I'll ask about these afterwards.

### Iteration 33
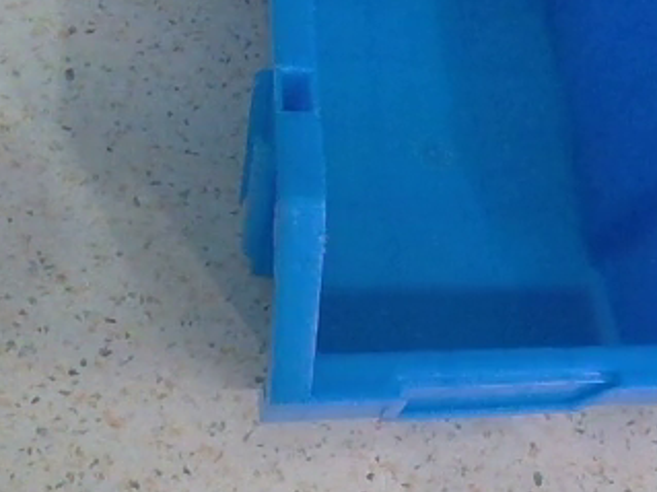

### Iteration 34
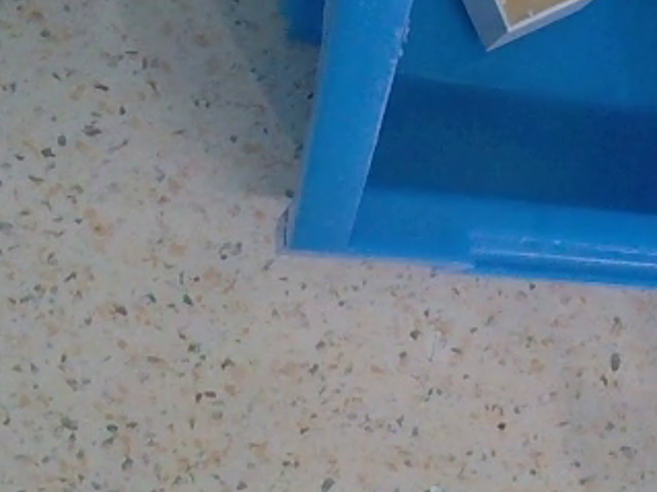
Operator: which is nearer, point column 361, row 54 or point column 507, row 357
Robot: Point column 361, row 54
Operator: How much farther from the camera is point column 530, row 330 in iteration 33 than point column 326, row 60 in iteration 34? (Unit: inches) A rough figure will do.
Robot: 7 inches
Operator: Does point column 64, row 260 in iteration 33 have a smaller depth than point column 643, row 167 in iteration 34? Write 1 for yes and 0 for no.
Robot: 0
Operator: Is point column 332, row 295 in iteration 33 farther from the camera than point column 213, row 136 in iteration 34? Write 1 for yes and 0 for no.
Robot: 1
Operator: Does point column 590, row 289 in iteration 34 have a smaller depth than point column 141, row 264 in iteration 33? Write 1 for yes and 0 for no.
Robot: 1
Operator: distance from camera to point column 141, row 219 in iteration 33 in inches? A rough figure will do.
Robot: 12 inches
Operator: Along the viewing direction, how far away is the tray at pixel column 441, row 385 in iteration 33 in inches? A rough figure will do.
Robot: 9 inches
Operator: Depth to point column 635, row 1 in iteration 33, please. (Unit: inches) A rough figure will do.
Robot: 12 inches
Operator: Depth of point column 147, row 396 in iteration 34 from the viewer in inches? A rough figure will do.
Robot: 8 inches
